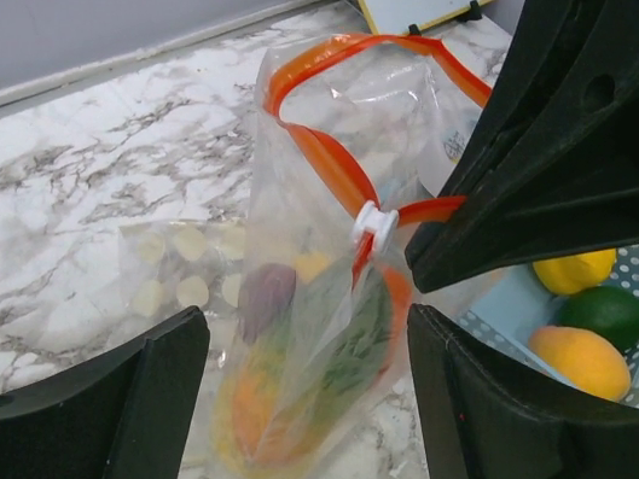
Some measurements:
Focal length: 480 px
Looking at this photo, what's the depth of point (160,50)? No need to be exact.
Around 612 mm.
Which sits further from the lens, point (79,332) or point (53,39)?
Point (53,39) is further away.
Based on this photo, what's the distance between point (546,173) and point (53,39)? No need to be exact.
They're about 574 mm apart.
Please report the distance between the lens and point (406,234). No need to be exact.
I'd say 163 mm.
